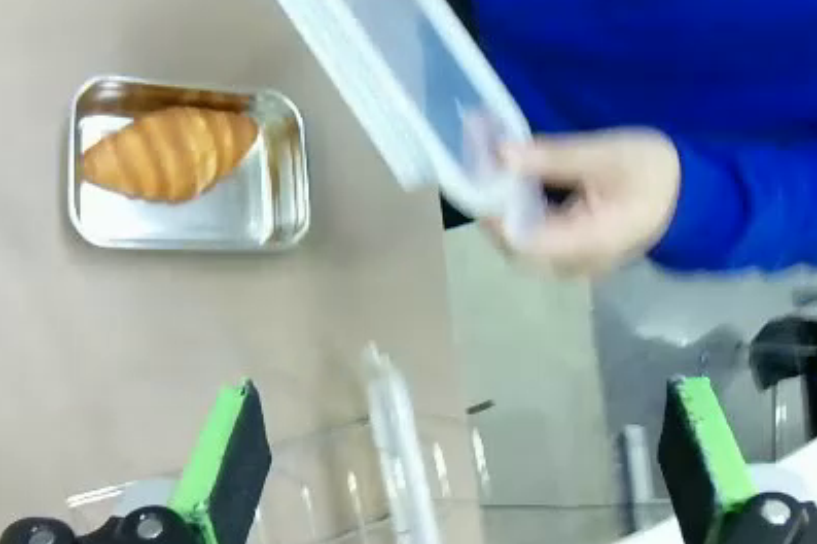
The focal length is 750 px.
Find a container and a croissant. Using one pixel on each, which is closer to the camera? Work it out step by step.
Container: pixel (256, 211), depth ≈ 61.3 cm
Croissant: pixel (163, 159), depth ≈ 54.1 cm
Depths: 54.1 < 61.3
Closer to the camera: croissant
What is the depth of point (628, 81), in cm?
60.0
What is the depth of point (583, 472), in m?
1.842
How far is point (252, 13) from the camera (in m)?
0.657
